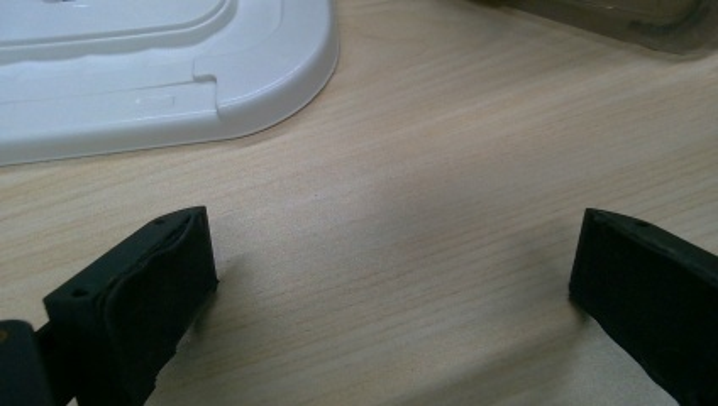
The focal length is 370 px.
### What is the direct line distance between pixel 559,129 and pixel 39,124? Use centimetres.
about 16.4 centimetres

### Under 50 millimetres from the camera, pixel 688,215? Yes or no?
no

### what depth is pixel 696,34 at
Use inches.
about 5.3 inches

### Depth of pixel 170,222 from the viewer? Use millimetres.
about 75 millimetres

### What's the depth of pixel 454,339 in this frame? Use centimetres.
about 9.3 centimetres

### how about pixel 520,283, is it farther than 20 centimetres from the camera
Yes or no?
no

